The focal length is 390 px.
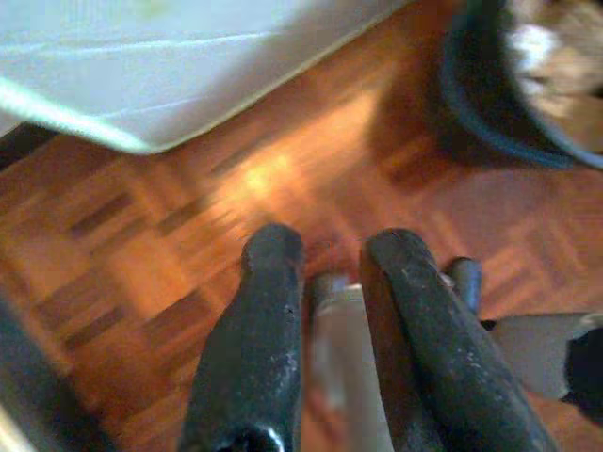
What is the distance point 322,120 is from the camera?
0.638 metres

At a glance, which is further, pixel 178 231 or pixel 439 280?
pixel 178 231

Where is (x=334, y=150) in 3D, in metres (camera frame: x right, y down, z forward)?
(0.053, -0.128, 0.643)

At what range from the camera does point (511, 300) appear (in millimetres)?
667

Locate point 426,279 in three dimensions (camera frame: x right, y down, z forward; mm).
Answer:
(24, 10, 72)

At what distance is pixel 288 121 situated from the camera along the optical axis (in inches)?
25.10

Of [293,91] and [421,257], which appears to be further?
[293,91]

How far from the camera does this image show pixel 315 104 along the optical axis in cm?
63.6

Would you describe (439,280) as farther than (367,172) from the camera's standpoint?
No

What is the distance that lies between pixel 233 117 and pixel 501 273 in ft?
1.741

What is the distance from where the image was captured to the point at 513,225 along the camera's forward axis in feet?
2.184

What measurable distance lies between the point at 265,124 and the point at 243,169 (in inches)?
3.23

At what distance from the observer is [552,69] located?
50.9 centimetres

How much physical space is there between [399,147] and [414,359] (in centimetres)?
62.3

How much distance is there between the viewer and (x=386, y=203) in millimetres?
645

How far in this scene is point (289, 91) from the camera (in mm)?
644

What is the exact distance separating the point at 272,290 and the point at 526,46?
0.505 metres

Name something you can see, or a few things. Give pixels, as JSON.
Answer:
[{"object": "bin", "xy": [490, 104]}]
